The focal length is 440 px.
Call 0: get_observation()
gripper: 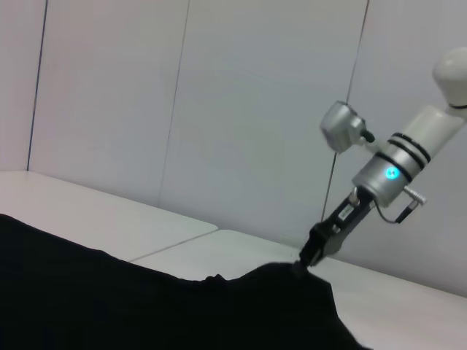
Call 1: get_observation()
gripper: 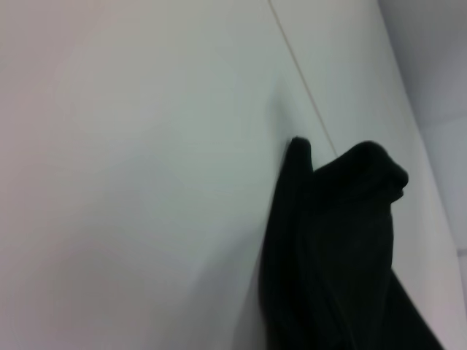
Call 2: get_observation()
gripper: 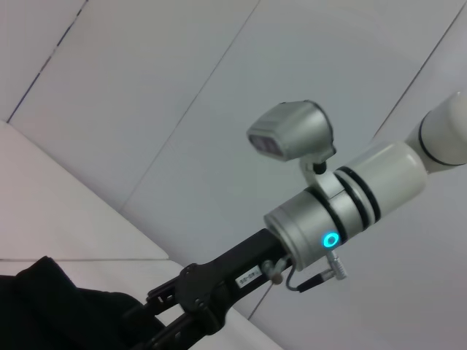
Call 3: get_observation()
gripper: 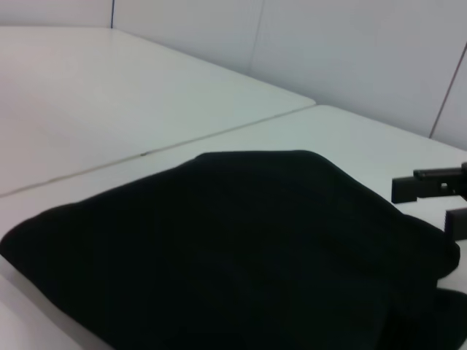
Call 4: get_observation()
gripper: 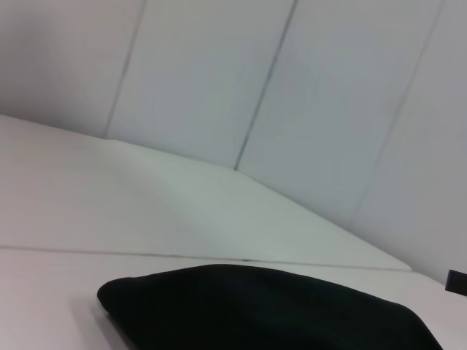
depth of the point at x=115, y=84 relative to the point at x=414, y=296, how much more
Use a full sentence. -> Along the viewing axis, the point at x=115, y=84 lies beyond the point at x=414, y=296 by 30.7 cm.
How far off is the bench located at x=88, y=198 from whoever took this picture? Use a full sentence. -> From the look of it, the bench located at x=88, y=198 is 55.9 cm from the camera.
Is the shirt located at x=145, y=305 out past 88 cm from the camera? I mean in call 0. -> No
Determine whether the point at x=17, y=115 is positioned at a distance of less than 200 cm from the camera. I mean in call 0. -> Yes
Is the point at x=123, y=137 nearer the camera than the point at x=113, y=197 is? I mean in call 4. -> No
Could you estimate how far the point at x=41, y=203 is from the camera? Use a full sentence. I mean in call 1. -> In camera coordinates, the point at x=41, y=203 has a depth of 12.2 cm.
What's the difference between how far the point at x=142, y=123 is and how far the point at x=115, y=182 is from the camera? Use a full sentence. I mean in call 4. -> The difference in camera distance, the point at x=142, y=123 minus the point at x=115, y=182, is 37.2 cm.
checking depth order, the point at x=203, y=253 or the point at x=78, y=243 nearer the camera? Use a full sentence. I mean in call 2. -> In the depth comparison of the point at x=203, y=253 and the point at x=78, y=243, the closer one is the point at x=78, y=243.
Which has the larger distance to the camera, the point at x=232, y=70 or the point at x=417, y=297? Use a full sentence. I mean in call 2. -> Out of the point at x=232, y=70 and the point at x=417, y=297, the one further from the camera is the point at x=232, y=70.
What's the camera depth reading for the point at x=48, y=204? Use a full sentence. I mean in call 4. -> The point at x=48, y=204 appears at a camera distance of 48.8 cm.
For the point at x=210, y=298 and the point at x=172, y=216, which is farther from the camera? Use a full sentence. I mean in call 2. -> In terms of distance to the camera, between the point at x=210, y=298 and the point at x=172, y=216 the larger belongs to the point at x=172, y=216.
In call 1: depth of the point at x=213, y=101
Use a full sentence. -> The point at x=213, y=101 appears at a camera distance of 21.8 cm.
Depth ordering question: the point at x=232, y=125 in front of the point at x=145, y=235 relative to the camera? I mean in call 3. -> No
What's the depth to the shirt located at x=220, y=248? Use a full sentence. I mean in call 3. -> In camera coordinates, the shirt located at x=220, y=248 has a depth of 33.4 cm.
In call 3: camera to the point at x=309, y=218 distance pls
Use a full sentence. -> The distance between the lens and the point at x=309, y=218 is 39.7 cm.
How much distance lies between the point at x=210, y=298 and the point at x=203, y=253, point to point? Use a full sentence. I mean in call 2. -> Going straight from the point at x=210, y=298 to the point at x=203, y=253 covers 54.2 cm.
